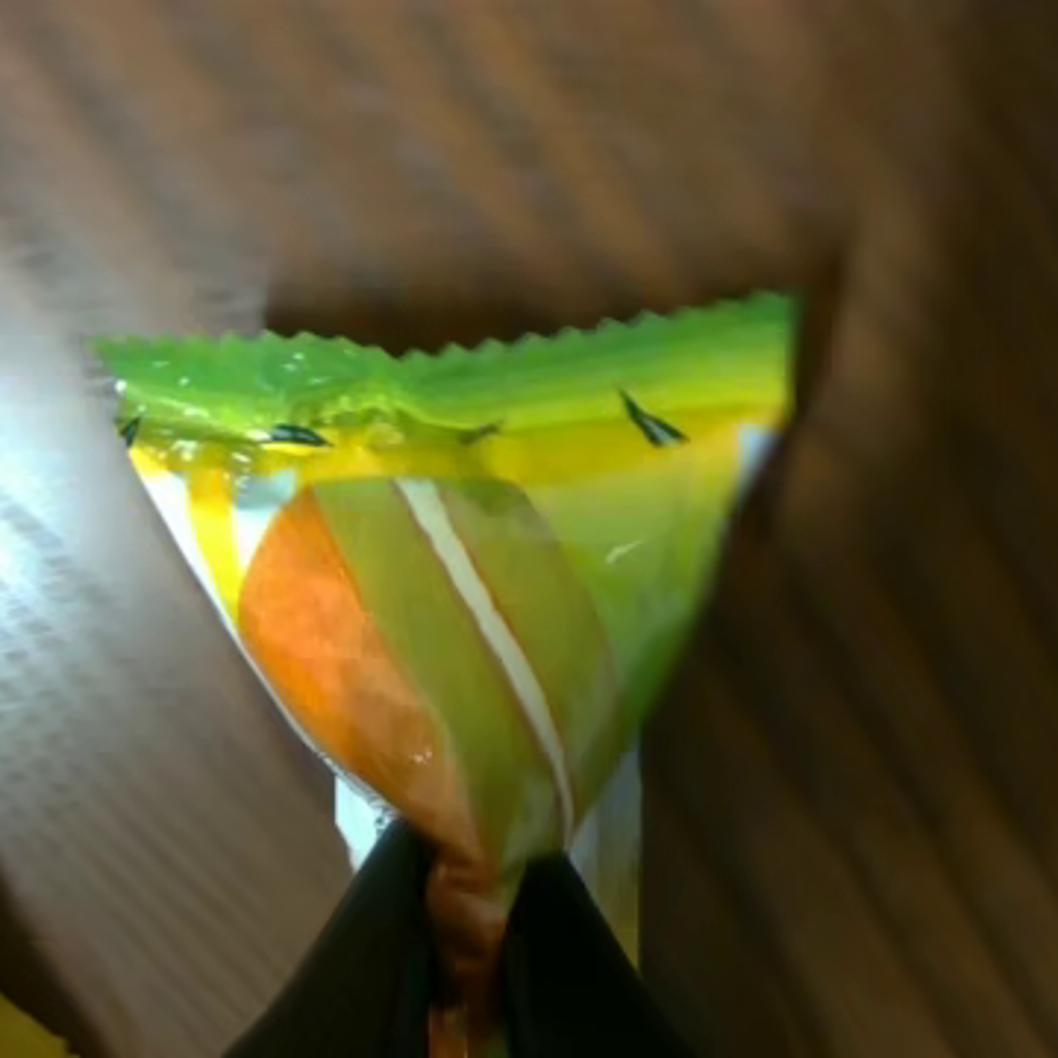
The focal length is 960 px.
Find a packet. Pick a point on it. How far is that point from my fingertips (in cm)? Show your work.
Where the fingertips would meet: at (454, 869), depth ~ 9.5 cm
Packet: at (445, 512), depth ~ 8.3 cm
Ahead = object depth - fingertip depth = 8.3 - 9.5 = -1.2 cm
Right of the fingertips ~ -0.1 cm
Down from the fingertips ~ -3.5 cm
Distance = sqrt(ahead**2 + right**2 + down**2) = sqrt((-1.2)**2 + (-0.1)**2 + (-3.5)**2) = 3.7 cm
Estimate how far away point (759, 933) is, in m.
0.116
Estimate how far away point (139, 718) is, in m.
0.109
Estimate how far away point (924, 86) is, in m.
0.096
